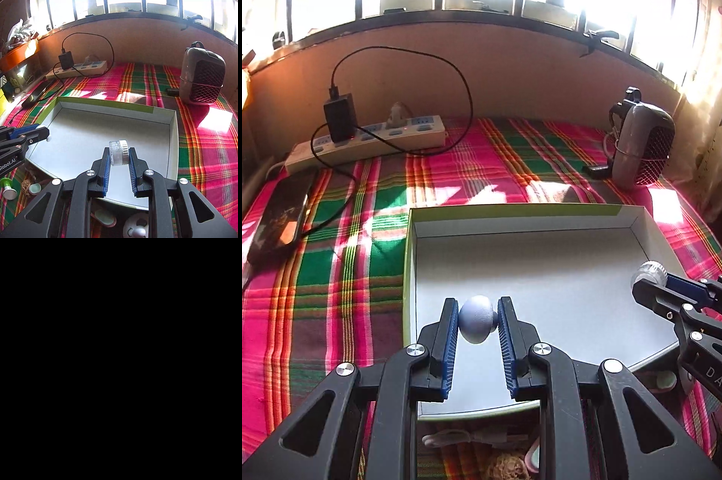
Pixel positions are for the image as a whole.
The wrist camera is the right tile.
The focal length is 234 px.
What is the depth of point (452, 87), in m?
0.351
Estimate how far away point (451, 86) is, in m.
0.349
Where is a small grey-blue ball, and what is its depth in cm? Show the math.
Position in the image: (475, 319)
Edge pixels: (462, 305), (491, 333)
Size in the image = √((491 - 462)² + (333 - 305)²) = 40 px
Physical size ≈ 1.9 cm
Depth = focal length · physical size / size in the image = 234 · 1.9 / 40 = 11.1 cm
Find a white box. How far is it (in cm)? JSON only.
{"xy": [638, 222], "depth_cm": 21.6}
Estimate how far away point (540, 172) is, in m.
0.289
